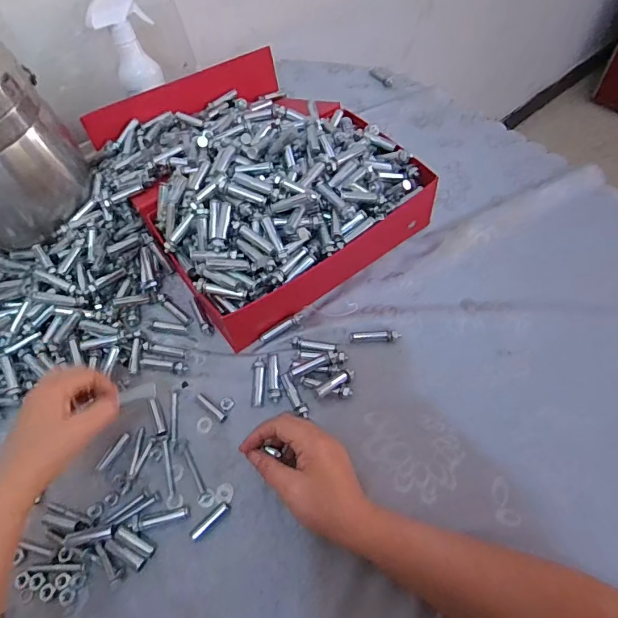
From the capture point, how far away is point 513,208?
57.1 cm

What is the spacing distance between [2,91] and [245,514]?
48.4cm

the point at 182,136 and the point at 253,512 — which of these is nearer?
the point at 253,512

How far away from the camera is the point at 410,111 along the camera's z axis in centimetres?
69.0

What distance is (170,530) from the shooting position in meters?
0.41

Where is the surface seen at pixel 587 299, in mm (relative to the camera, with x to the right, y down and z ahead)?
(303, -11, 481)

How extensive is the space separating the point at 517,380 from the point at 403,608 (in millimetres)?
240

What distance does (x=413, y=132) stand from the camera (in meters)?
0.67

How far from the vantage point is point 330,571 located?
0.38 meters

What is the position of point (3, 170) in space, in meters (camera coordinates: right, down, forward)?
(-0.343, -0.155, 0.497)

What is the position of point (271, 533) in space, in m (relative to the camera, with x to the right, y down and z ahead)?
(-0.034, 0.202, 0.398)

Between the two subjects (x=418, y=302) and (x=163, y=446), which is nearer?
(x=163, y=446)

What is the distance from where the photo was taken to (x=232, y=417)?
1.505 ft

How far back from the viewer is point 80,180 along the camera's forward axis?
0.56 meters

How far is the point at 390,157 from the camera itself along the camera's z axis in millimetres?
534

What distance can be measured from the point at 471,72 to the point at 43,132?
1751 mm

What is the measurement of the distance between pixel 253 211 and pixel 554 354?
1.152ft

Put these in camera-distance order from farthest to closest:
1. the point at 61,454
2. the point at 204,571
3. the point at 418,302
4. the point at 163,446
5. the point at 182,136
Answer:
1. the point at 182,136
2. the point at 418,302
3. the point at 163,446
4. the point at 204,571
5. the point at 61,454

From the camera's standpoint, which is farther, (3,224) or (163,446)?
(3,224)

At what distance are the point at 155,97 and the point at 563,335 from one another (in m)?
0.62

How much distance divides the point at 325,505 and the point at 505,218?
16.26 inches

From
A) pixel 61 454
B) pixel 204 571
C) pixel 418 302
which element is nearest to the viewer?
pixel 61 454

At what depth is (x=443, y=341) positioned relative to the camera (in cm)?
48.6
